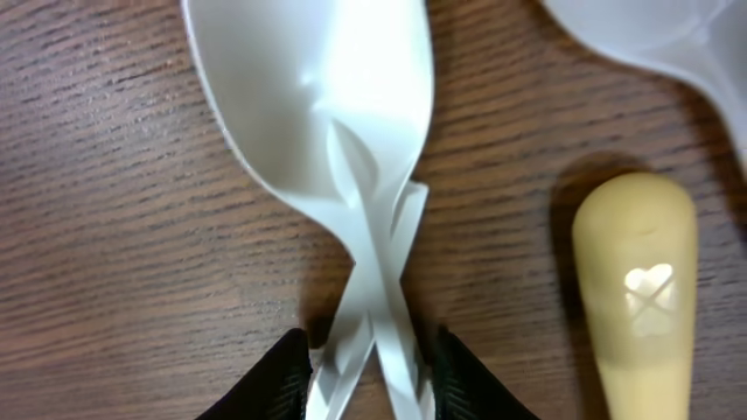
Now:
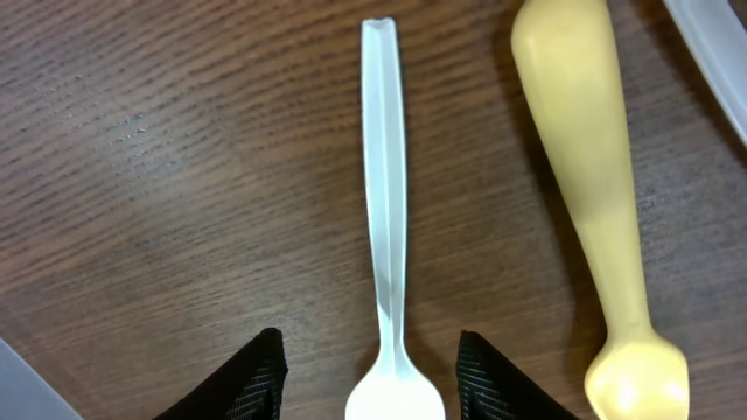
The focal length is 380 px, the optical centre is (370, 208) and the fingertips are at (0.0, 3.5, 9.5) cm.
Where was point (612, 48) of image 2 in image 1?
[693, 255]
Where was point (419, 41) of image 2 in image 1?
[464, 202]
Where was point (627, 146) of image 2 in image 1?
[690, 334]
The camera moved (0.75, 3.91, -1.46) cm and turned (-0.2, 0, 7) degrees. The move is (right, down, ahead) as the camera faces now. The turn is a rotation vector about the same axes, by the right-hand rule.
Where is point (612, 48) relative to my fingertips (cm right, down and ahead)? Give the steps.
Match in image 1: (693, 255)
Lens distortion: small
With the camera's turn undone = (693, 255) rotated by (0.2, 0, -7) degrees = (696, 214)
Parallax in y = 214 - 48 = 166 px
Pixels from centre = 214 - 208 = 6 px
Depth = (focal length * move down - pixels from centre * move ahead) / parallax = (380 * 3.91 - 6 * (-1.46)) / 166 = (1485.8 - (-8.76)) / 166 = 1494.56 / 166 = 9.0 cm
Right of the camera = (x - centre x) * depth / focal length = (612 - 370) * 9.0 / 380 = 5.7 cm
Down from the camera = (y - centre y) * depth / focal length = (48 - 208) * 9.0 / 380 = -3.8 cm
Offset = (right, down, depth) - fingertips = (5.7, -3.8, 9.0) - (0.0, 3.5, 9.5) = (5.7, -7.3, -0.5) cm
Would the fingertips close on that exact spot? no
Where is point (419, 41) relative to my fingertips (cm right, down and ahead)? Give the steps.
Match in image 1: (464, 202)
Lens distortion: small
With the camera's turn undone = (464, 202) rotated by (0.2, 0, -7) degrees = (462, 189)
Parallax in y = 189 - 41 = 148 px
Pixels from centre = 189 - 208 = -19 px
Depth = (focal length * move down - pixels from centre * move ahead) / parallax = (380 * 3.91 - (-19) * (-1.46)) / 148 = (1485.8 - 27.74) / 148 = 1458.06 / 148 = 9.9 cm
Right of the camera = (x - centre x) * depth / focal length = (419 - 370) * 9.9 / 380 = 1.3 cm
Down from the camera = (y - centre y) * depth / focal length = (41 - 208) * 9.9 / 380 = -4.4 cm
Offset = (right, down, depth) - fingertips = (1.3, -4.4, 9.9) - (0.0, 3.5, 9.5) = (1.3, -7.9, 0.4) cm
Would the fingertips close on that exact spot? no
